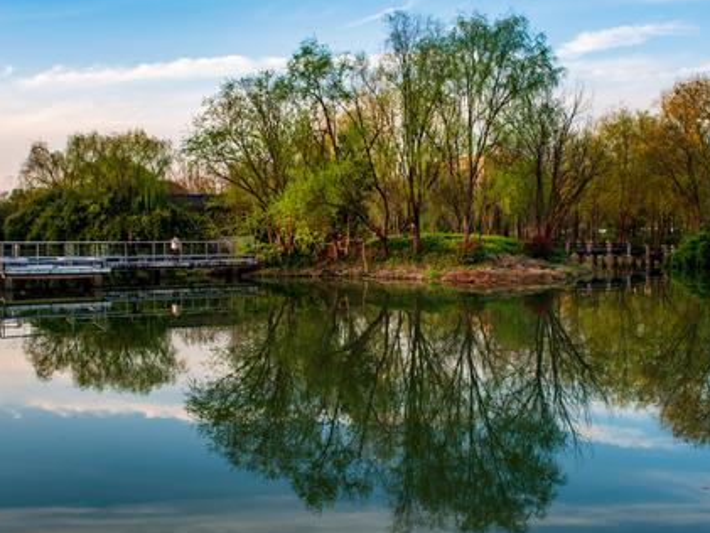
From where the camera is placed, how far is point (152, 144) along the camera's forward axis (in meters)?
59.0

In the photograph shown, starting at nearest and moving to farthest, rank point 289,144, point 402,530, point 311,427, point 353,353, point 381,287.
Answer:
1. point 402,530
2. point 311,427
3. point 353,353
4. point 381,287
5. point 289,144

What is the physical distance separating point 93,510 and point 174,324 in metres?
17.8

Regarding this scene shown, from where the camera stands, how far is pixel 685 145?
48.8 m

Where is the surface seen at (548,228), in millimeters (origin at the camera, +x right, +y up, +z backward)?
(12139, 2379, -49844)

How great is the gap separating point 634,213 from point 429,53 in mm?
24122

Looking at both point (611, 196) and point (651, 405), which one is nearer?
point (651, 405)

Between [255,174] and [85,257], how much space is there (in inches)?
455

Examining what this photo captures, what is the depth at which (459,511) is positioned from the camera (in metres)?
7.94

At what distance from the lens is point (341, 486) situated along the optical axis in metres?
8.92

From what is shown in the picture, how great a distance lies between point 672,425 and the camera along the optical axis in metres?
11.4

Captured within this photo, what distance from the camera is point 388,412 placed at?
12.5 meters

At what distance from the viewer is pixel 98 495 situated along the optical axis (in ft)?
28.9

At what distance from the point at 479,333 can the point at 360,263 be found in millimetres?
27147

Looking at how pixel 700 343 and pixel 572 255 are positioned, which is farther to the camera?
pixel 572 255

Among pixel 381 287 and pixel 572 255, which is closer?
pixel 381 287

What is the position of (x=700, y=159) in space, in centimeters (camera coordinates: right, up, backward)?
(2161, 670, -4927)

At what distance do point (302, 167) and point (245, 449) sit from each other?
125 ft

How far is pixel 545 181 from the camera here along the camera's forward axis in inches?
2109

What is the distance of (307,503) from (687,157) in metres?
46.6

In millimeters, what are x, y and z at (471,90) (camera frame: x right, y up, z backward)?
(6241, 9441, -42940)

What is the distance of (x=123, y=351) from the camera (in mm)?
19652

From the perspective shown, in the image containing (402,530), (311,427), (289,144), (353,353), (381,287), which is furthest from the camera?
(289,144)
